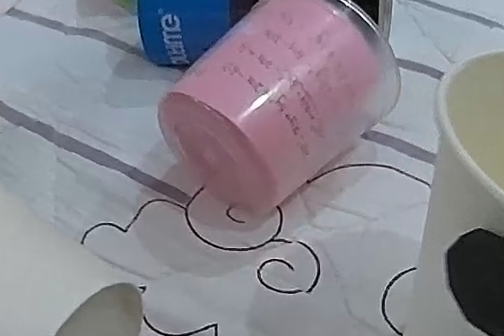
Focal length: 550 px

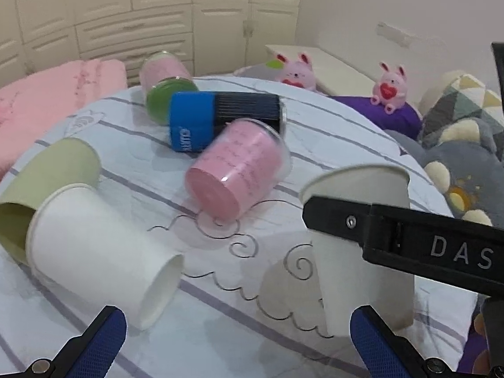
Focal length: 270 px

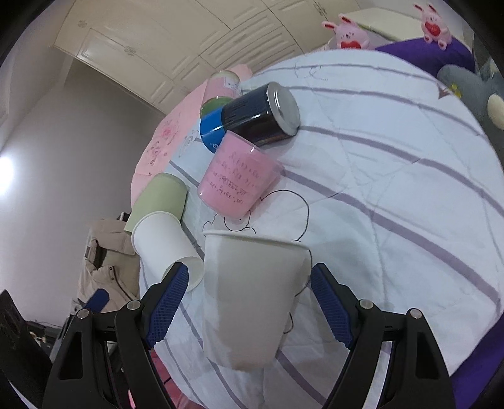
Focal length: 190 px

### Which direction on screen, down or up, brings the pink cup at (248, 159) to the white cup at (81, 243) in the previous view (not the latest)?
down

